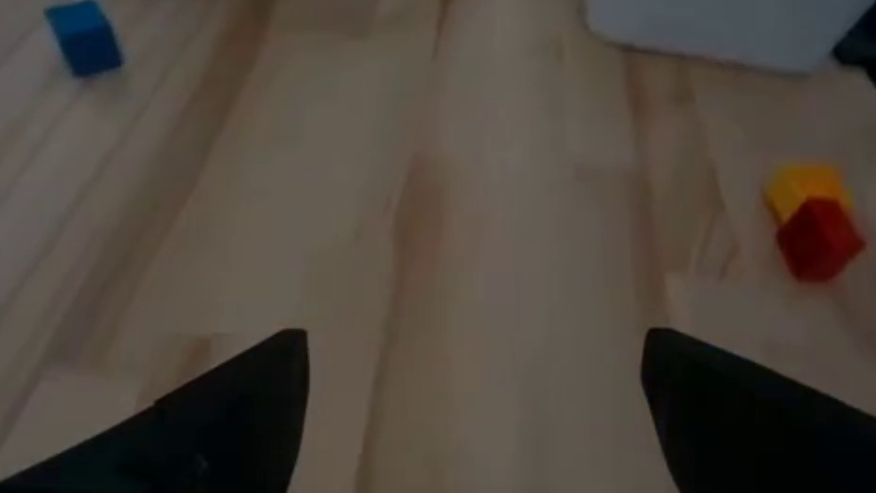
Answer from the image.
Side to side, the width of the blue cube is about 3.0 cm.
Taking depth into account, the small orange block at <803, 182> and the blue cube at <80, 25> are 42.0 cm apart.
